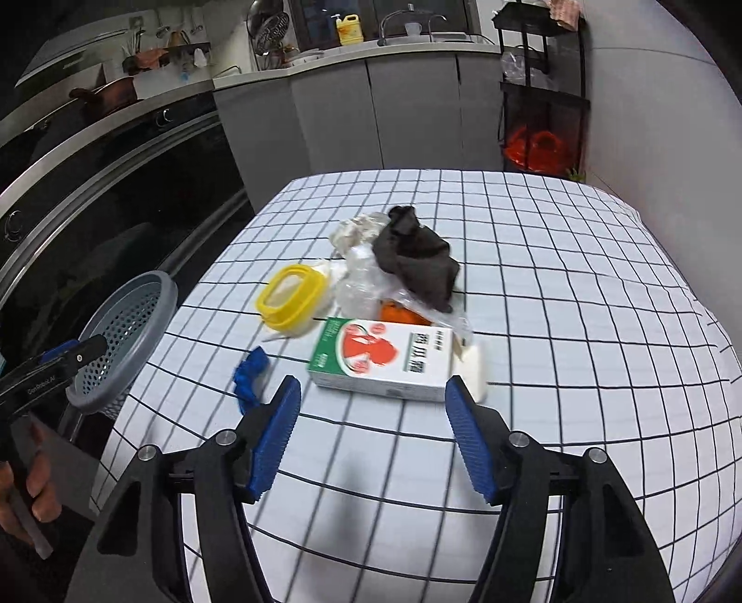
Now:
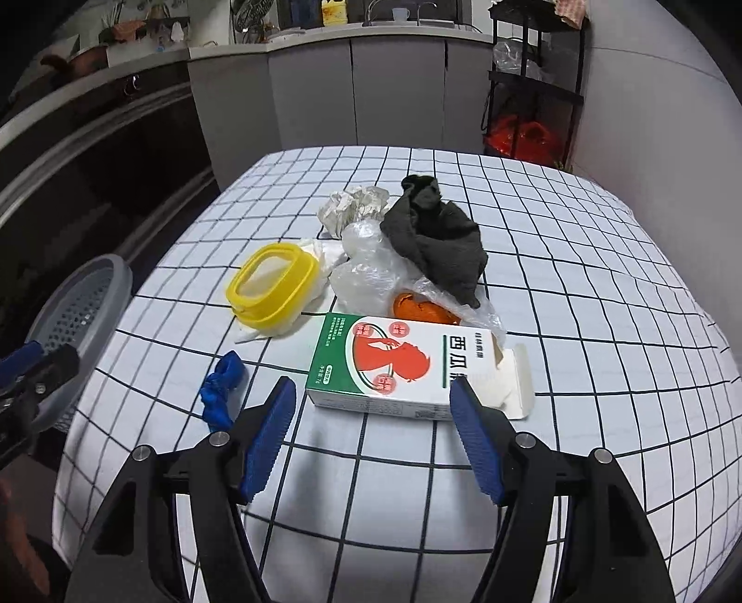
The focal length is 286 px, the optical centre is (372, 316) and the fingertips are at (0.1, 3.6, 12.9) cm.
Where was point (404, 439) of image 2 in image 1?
[379, 411]
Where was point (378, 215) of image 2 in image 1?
[375, 239]
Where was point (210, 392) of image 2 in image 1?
[242, 375]
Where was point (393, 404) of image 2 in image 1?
[367, 382]
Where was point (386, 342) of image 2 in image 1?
[367, 338]
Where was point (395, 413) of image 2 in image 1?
[372, 391]
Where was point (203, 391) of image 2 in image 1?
[236, 375]
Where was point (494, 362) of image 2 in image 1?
[451, 354]
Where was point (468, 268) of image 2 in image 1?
[436, 281]
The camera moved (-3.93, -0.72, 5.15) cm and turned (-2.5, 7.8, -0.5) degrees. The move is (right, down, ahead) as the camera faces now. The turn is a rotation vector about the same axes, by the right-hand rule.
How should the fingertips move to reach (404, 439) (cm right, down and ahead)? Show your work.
In image 1: (379, 411)
Lens distortion: small
With the camera's turn undone = (379, 411) rotated by (2.5, -7.8, 0.5) degrees = (339, 398)
Shift in x = 339 - 404 = -65 px
Pixels from centre = 339 - 372 = -33 px
Depth = (focal length * move right - pixels from centre * move ahead) / shift = (286 * (-3.93) - (-33) * 5.15) / (-65) = (-1123.98 - (-169.95)) / (-65) = -954.03 / (-65) = 14.7 cm
Right of the camera ≈ 1.8 cm
Down from the camera ≈ 6.7 cm
Offset = (right, down, depth) - fingertips = (1.8, 6.7, 14.7) - (0.1, 3.6, 12.9) = (1.7, 3.1, 1.8) cm
Between the fingers? no
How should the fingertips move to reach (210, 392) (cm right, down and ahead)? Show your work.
In image 1: (242, 375)
Lens distortion: too large to triangulate
Depth by eye ≈ 13.8 cm
Right of the camera ≈ -9.1 cm
Down from the camera ≈ 4.3 cm
Offset = (right, down, depth) - fingertips = (-9.1, 4.3, 13.8) - (0.1, 3.6, 12.9) = (-9.2, 0.7, 0.9) cm
Between the fingers? no
